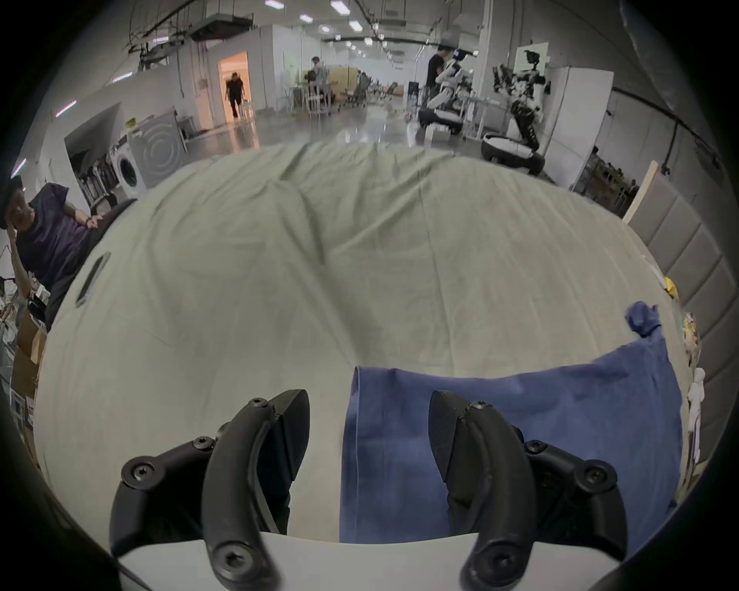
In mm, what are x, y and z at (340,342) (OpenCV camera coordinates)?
(-23, 36, 168)

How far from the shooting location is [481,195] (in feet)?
1.133

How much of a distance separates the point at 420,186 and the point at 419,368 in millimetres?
313

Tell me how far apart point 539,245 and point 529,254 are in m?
0.047

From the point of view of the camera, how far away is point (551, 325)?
0.600 ft

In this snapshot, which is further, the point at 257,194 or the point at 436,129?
the point at 436,129

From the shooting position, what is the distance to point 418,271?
0.217 metres

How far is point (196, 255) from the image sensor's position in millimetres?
226

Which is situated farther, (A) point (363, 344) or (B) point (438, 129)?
(B) point (438, 129)

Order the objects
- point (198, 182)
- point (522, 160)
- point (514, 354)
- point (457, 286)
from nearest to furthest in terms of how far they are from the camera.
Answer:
point (514, 354) → point (457, 286) → point (198, 182) → point (522, 160)

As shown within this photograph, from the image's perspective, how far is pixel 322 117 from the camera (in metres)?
3.449

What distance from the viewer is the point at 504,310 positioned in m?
0.193

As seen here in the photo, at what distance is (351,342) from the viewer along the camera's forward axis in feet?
0.554

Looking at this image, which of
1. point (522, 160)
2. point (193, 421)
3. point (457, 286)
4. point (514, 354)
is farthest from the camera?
point (522, 160)

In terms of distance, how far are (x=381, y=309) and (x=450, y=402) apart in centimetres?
11.1

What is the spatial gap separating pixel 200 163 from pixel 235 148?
3.147 metres

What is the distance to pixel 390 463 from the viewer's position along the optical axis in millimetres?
117

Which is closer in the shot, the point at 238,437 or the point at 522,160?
the point at 238,437

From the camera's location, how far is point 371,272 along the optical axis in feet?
0.702

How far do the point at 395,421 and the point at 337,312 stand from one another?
0.098 meters

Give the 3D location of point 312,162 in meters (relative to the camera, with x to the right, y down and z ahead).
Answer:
(-0.123, -0.287, 0.403)

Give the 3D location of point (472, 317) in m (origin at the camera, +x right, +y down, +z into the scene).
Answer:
(0.094, 0.019, 0.187)

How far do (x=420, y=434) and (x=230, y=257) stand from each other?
0.857 ft
